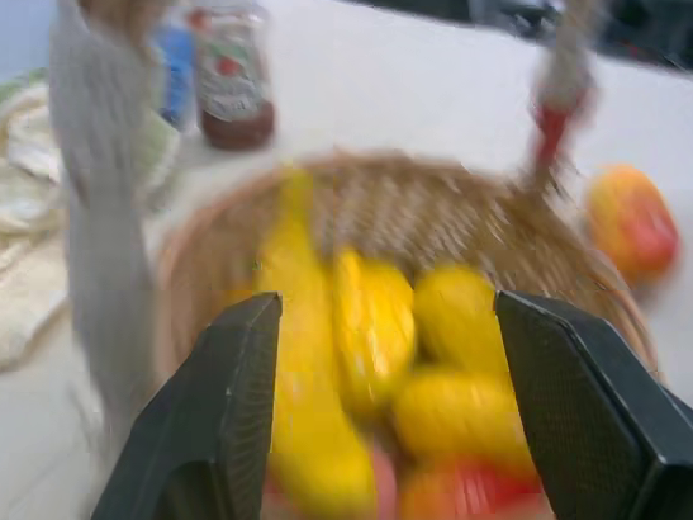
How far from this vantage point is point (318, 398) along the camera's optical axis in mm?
193

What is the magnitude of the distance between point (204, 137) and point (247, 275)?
27.3cm

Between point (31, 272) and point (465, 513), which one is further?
point (31, 272)

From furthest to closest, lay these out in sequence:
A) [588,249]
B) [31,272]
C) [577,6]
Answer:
[31,272]
[588,249]
[577,6]

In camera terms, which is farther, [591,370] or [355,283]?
[355,283]

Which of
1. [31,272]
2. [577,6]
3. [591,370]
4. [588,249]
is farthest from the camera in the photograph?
[31,272]

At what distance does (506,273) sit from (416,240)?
54 millimetres

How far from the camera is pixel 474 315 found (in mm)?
258

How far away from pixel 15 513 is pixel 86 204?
0.21 m

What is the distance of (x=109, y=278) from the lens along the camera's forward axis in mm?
125

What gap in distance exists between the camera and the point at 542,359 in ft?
0.27

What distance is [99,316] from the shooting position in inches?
5.12

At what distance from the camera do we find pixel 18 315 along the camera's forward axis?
1.017 ft

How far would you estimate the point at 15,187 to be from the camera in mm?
388

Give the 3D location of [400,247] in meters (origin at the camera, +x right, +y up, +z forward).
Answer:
(0.032, 0.007, 0.299)

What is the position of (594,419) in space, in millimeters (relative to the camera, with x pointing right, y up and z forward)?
(32, -21, 65)

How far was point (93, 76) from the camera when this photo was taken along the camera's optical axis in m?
0.09

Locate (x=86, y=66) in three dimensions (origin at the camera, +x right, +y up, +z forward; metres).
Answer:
(-0.048, 0.036, 0.092)

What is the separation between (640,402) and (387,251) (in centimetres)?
24.0

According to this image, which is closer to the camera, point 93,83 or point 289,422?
point 93,83

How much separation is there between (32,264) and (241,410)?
1.176 feet

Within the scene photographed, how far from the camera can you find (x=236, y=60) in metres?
0.43

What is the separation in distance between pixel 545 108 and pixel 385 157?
8.5 centimetres
